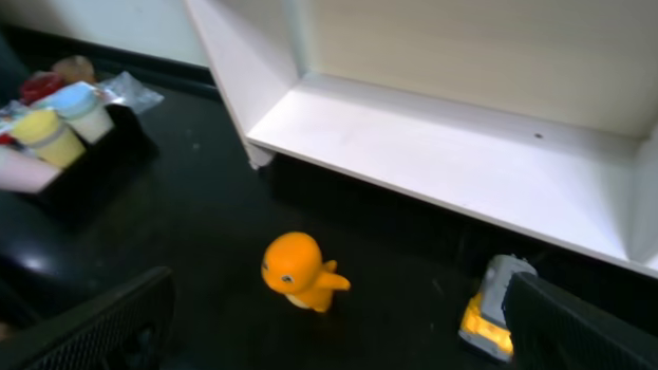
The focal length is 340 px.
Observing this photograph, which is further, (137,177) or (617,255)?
(137,177)

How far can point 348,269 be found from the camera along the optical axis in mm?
489

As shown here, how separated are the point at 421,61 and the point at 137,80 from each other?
2.517ft

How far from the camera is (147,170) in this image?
0.681 meters

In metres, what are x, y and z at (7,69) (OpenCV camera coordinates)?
(-0.983, -0.354, 1.018)

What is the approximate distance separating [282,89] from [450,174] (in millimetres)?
327

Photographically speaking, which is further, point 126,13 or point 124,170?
point 126,13

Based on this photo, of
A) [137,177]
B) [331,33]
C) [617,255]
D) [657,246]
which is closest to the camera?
[657,246]

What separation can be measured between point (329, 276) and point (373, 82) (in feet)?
1.155

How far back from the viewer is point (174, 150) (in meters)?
0.712

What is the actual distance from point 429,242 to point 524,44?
0.286 metres

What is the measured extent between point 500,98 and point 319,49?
0.305 m

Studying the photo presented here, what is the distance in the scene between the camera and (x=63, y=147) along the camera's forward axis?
0.642 metres

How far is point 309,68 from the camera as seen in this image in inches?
25.41

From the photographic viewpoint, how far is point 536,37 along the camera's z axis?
0.421m

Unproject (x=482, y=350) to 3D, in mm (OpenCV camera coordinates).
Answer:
(173, 187, 386)

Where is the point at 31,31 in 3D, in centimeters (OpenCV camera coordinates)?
(-97.8, -50.5, 109.5)

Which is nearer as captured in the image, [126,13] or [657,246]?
[657,246]

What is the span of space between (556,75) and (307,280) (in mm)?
402

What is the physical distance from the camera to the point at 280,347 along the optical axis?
428mm

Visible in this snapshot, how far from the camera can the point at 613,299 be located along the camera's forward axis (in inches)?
16.58

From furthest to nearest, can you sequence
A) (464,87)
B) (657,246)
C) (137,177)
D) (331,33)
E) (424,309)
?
(137,177) > (331,33) > (464,87) > (424,309) > (657,246)

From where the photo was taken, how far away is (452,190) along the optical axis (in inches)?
17.32
